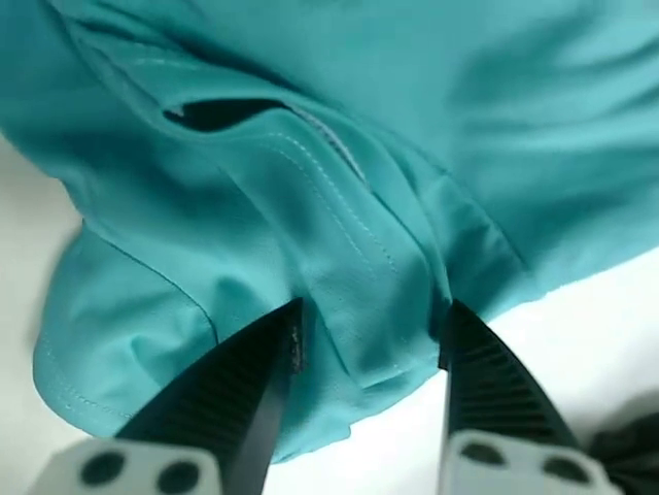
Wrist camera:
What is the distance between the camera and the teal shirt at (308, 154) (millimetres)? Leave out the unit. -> 129
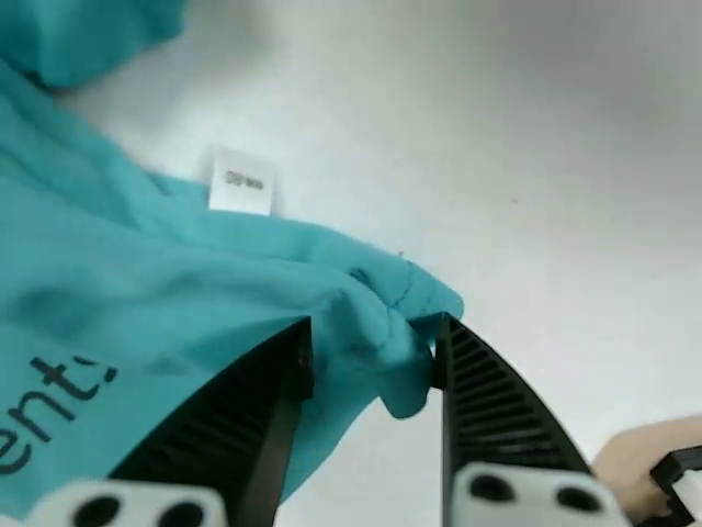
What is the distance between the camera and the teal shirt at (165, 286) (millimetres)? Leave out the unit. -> 129
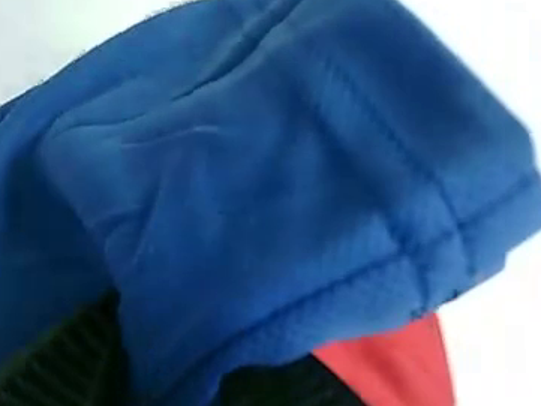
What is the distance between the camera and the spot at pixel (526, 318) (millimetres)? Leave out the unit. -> 328
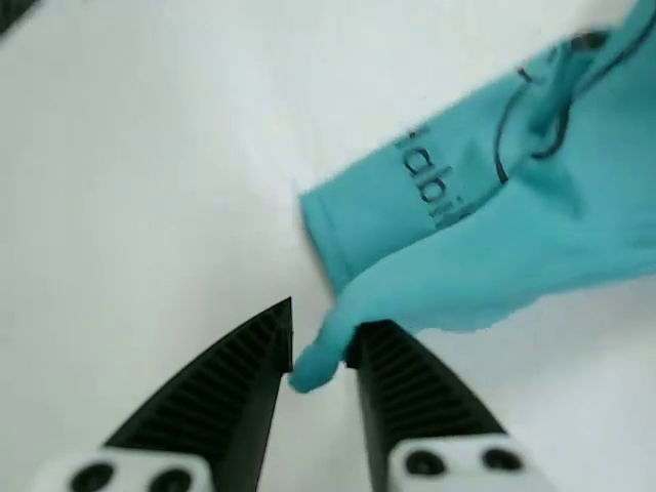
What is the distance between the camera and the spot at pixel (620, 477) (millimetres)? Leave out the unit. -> 189
